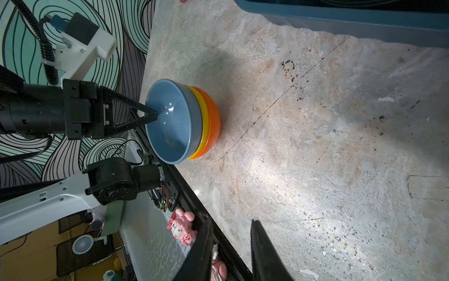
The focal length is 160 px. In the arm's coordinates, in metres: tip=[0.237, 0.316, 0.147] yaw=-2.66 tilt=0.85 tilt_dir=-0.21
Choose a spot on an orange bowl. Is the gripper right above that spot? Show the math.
Orange bowl: pixel (214, 113)
Going straight down, the gripper lands at: (302, 183)
Offset right in the image ≈ -0.110 m
Offset up in the image ≈ 0.090 m
Image right, in the arm's axes = (cos(yaw), sin(yaw)) = (cos(-2.66), sin(-2.66)) = (-0.886, -0.463)
Image up, in the arm's axes = (-sin(yaw), cos(yaw)) = (0.463, -0.886)
Move = offset right * image right + offset up * image up = -0.110 * (-0.886, -0.463) + 0.090 * (0.463, -0.886) = (0.139, -0.029) m
Target = tip + move = (0.237, 0.316) + (0.139, -0.029) = (0.376, 0.287) m
Length of the move = sqrt(0.139^2 + (-0.029)^2) = 0.142 m
Lined up (within 0.02 m)? 0.142 >= 0.02, so no
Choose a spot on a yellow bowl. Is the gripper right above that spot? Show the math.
Yellow bowl: pixel (201, 101)
Going straight down, the gripper lands at: (302, 183)
Offset right in the image ≈ -0.114 m
Offset up in the image ≈ 0.105 m
Image right, in the arm's axes = (cos(yaw), sin(yaw)) = (cos(-2.66), sin(-2.66)) = (-0.886, -0.463)
Image up, in the arm's axes = (-sin(yaw), cos(yaw)) = (0.463, -0.886)
Move = offset right * image right + offset up * image up = -0.114 * (-0.886, -0.463) + 0.105 * (0.463, -0.886) = (0.150, -0.040) m
Target = tip + move = (0.237, 0.316) + (0.150, -0.040) = (0.387, 0.276) m
Length of the move = sqrt(0.150^2 + (-0.040)^2) = 0.155 m
Lined up (within 0.02 m)? 0.155 >= 0.02, so no
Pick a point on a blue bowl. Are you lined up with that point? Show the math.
Blue bowl: pixel (173, 133)
Going straight down, the gripper lands at: (302, 183)
Offset right in the image ≈ -0.195 m
Offset up in the image ≈ 0.066 m
Image right, in the arm's axes = (cos(yaw), sin(yaw)) = (cos(-2.66), sin(-2.66)) = (-0.886, -0.463)
Image up, in the arm's axes = (-sin(yaw), cos(yaw)) = (0.463, -0.886)
Move = offset right * image right + offset up * image up = -0.195 * (-0.886, -0.463) + 0.066 * (0.463, -0.886) = (0.203, 0.032) m
Target = tip + move = (0.237, 0.316) + (0.203, 0.032) = (0.440, 0.348) m
Length of the move = sqrt(0.203^2 + 0.032^2) = 0.206 m
Lined up (within 0.02 m)? 0.206 >= 0.02, so no
